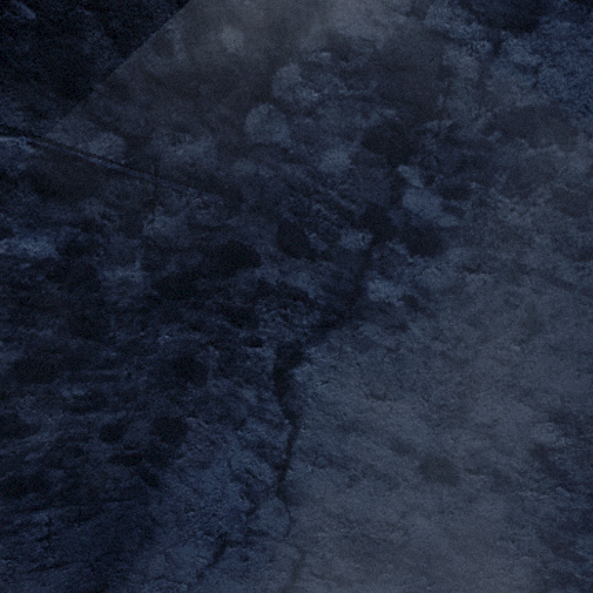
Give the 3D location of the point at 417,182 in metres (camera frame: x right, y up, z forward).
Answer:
(0.51, 0.48, 1.89)

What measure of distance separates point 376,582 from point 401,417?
3.12 feet

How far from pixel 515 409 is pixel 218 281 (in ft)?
4.89

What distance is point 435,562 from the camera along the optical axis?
7.53 feet

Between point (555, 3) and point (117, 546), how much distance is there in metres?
3.32

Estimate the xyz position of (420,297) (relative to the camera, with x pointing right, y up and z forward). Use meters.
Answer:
(0.55, 0.00, 2.00)

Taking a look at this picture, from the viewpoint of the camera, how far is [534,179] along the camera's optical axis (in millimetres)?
1852

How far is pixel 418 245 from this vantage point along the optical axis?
1.95 meters

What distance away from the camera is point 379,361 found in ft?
6.84

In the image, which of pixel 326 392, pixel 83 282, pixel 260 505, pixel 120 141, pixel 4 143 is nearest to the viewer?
pixel 4 143

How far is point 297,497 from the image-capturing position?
2286 millimetres

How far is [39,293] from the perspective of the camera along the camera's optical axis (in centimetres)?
167

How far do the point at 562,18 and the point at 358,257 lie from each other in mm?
1179

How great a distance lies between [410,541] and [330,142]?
1.99 metres

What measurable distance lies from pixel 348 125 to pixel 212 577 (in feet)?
8.04

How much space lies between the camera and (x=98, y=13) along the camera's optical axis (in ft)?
4.49

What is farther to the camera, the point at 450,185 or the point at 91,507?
the point at 91,507

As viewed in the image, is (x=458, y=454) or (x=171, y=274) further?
(x=458, y=454)

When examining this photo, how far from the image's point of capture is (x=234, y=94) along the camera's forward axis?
1.72 m

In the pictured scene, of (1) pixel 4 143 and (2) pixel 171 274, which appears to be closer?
(1) pixel 4 143

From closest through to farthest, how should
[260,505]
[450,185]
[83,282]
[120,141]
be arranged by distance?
[120,141]
[83,282]
[450,185]
[260,505]

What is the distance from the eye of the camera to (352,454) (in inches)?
86.9

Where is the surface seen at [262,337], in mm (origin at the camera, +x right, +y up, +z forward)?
(-170, -196, 2099)
